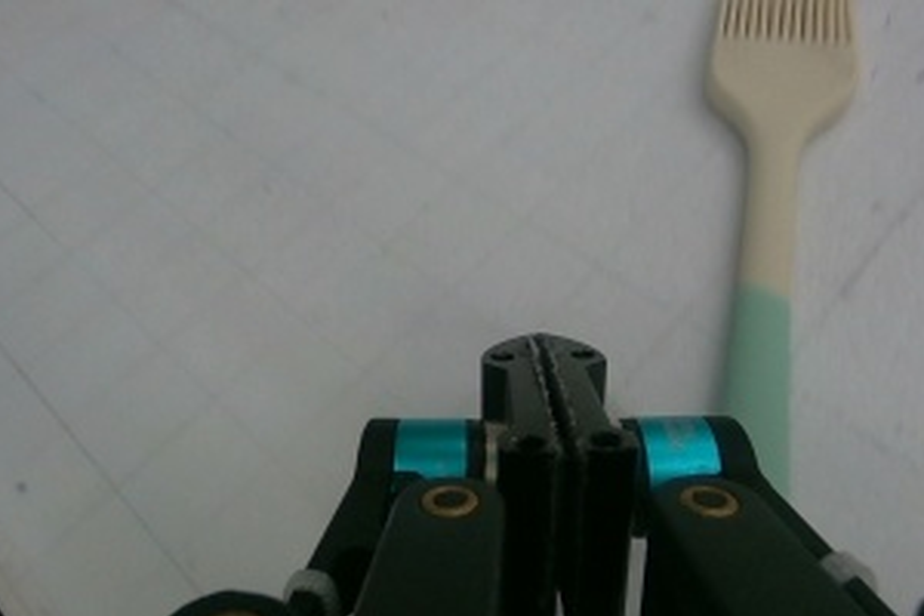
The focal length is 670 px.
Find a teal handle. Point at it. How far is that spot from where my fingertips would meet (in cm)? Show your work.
Where the fingertips would meet: at (520, 407), depth ≈ 11.2 cm
Teal handle: at (756, 380), depth ≈ 12.0 cm
Forward = object depth − fingertip depth = 12.0 − 11.2 = 0.8 cm
Right of the fingertips ≈ 4.3 cm
Down from the fingertips ≈ -0.4 cm
Total distance = √(forward² + right² + down²) = √(0.8² + 4.3² + (-0.4)²) = 4.4 cm
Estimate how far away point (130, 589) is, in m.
0.116
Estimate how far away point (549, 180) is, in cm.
14.9
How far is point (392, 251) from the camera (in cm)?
14.4
